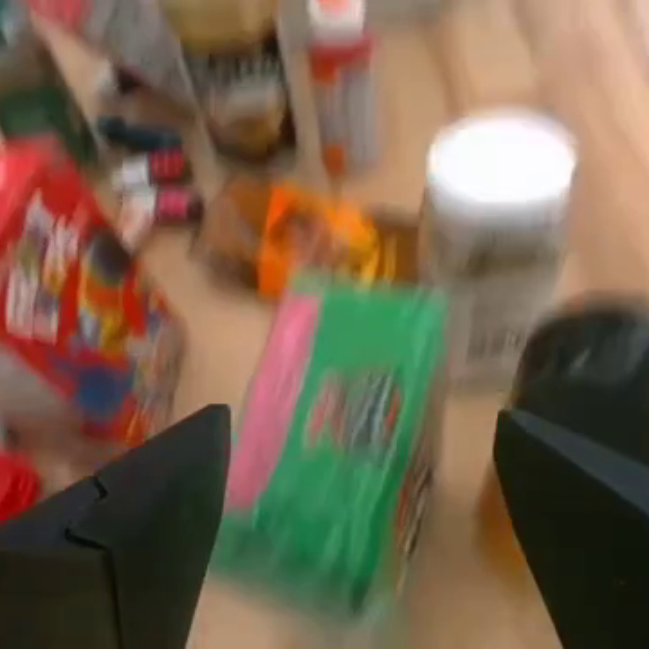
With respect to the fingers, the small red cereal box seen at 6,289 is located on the left.
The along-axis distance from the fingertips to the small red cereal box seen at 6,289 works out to 0.07 m.
